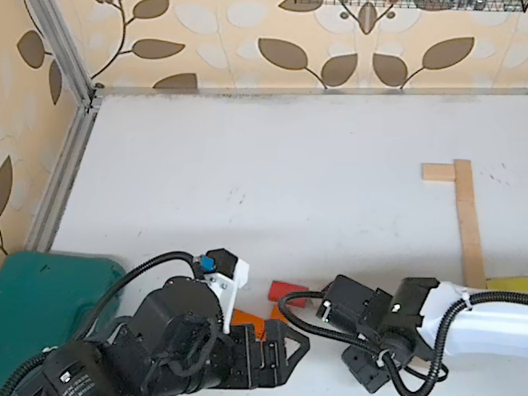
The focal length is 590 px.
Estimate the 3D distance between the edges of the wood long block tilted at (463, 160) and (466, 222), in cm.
12.0
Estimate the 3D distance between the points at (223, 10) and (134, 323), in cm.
71.8
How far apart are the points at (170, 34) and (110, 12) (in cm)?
11.4
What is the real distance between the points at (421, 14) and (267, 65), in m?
0.326
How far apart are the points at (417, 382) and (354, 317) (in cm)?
24.5
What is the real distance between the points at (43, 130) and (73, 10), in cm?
23.5
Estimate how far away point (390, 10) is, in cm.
111.0
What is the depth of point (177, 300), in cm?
52.1
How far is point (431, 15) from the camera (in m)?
1.128
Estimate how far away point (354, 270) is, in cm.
97.7
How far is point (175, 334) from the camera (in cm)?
52.6
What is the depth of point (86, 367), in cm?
49.6
